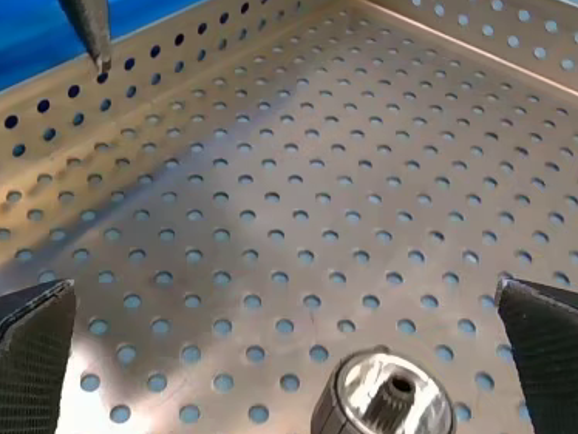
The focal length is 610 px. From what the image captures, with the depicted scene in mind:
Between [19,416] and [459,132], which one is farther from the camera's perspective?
[459,132]

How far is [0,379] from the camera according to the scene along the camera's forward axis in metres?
0.066

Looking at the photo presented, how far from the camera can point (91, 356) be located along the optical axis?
19.2 cm

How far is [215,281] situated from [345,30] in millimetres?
194

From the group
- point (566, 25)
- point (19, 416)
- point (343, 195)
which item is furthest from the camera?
point (566, 25)

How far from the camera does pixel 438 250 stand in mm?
242

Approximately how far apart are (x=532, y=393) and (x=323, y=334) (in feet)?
0.382

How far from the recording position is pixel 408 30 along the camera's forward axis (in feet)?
1.176

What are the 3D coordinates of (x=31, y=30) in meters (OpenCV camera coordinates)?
(-0.099, -0.072, 0.227)

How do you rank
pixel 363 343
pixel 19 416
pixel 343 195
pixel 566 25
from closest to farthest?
pixel 19 416, pixel 363 343, pixel 343 195, pixel 566 25

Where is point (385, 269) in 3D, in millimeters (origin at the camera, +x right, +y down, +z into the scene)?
(36, 20, 233)

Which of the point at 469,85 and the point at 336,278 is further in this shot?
the point at 469,85

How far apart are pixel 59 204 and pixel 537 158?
8.32 inches

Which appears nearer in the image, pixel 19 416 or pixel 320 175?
pixel 19 416

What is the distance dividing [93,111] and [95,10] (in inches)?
4.43

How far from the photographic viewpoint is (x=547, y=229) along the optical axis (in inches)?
10.13

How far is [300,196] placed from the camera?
25.4cm

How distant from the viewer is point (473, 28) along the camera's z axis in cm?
34.8

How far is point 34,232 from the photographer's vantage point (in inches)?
8.84

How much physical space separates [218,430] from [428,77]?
22.0 centimetres

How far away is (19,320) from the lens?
2.97 inches

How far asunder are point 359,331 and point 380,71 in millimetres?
163

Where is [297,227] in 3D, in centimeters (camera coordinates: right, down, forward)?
(0.3, 0.5, 24.2)
